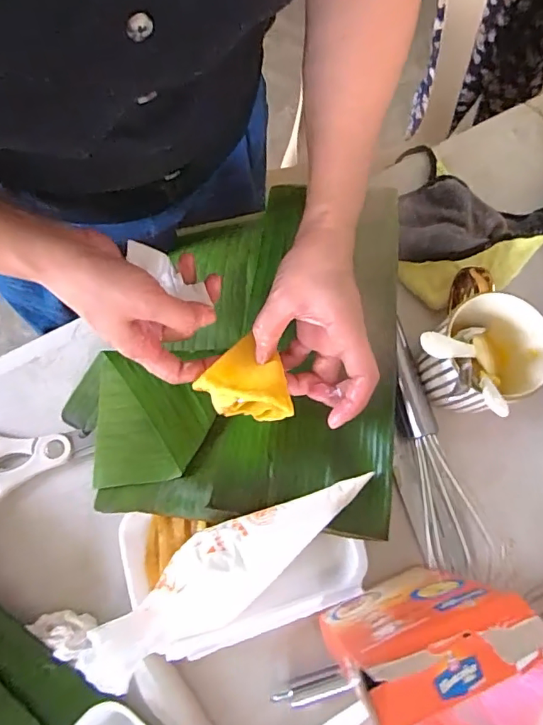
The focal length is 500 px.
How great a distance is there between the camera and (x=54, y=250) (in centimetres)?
30.9

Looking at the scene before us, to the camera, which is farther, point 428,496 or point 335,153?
point 428,496

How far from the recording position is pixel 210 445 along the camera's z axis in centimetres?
41.3

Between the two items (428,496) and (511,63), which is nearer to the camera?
(428,496)

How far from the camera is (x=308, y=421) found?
0.419 meters

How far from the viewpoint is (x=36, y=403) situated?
0.428 meters

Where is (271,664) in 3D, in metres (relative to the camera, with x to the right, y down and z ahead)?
(0.000, 0.234, 0.385)

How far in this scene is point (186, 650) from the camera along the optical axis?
0.360 m

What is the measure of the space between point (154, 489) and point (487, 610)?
249mm

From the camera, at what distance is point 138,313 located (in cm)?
33.7

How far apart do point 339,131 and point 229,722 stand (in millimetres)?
437

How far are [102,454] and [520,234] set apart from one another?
43.4 cm

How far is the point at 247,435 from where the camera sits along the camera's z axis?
1.363 ft

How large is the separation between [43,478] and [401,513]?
0.300 metres

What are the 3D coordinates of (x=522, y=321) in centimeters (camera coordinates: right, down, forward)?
(20.0, -3.3, 39.5)

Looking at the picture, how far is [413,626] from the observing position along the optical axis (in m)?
0.275

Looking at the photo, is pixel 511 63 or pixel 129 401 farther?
pixel 511 63

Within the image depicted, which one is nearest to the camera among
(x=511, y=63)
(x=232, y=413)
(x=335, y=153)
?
(x=335, y=153)

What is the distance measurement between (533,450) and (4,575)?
0.459 m

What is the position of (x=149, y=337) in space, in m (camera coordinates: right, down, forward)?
(-0.090, -0.018, 0.366)

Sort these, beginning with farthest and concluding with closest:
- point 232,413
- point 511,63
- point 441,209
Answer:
point 511,63 → point 441,209 → point 232,413

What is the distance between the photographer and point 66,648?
1.165ft

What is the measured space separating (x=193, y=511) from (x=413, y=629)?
0.183m
